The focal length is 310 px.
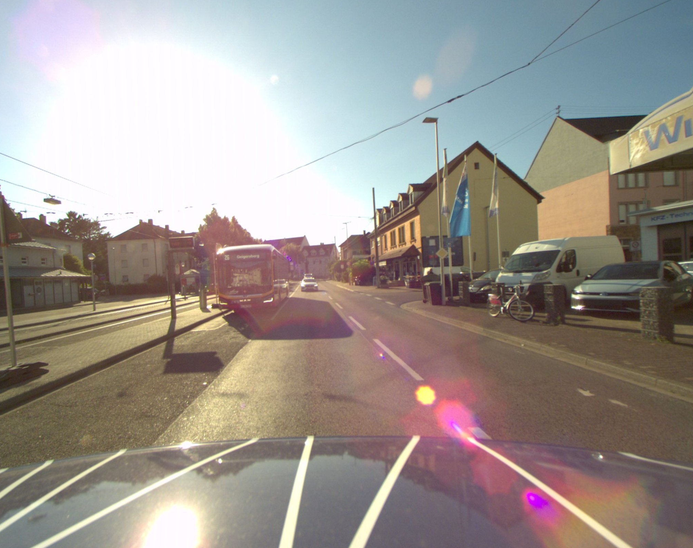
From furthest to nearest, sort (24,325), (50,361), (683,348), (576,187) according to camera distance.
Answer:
(576,187), (24,325), (683,348), (50,361)

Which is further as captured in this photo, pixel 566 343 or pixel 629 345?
pixel 566 343

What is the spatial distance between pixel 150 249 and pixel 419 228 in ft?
164

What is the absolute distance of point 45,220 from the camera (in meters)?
54.6

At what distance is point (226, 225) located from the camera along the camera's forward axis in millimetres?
56225

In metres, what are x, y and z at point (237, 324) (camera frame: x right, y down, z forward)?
(-4.20, 1.93, 11.44)

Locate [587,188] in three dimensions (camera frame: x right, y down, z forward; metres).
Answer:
(23.70, -8.52, 34.56)

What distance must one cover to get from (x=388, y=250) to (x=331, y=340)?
33.7 meters

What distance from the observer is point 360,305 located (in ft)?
57.2

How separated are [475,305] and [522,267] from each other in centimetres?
251

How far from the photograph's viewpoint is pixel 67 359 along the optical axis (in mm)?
6274

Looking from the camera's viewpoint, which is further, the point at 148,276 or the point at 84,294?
the point at 148,276

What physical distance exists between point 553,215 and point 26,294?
52.6 meters

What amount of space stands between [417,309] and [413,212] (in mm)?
18374

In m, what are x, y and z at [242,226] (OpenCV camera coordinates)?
(-22.79, -10.27, 65.18)

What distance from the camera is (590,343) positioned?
719cm

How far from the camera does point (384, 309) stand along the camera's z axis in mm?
15308

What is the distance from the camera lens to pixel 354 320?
39.2 ft

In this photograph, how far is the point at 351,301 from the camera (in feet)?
63.7

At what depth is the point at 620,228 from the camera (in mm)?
32441

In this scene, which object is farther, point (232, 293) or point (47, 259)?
point (47, 259)

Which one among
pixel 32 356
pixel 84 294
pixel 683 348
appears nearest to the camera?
pixel 683 348

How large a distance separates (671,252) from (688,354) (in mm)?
17259
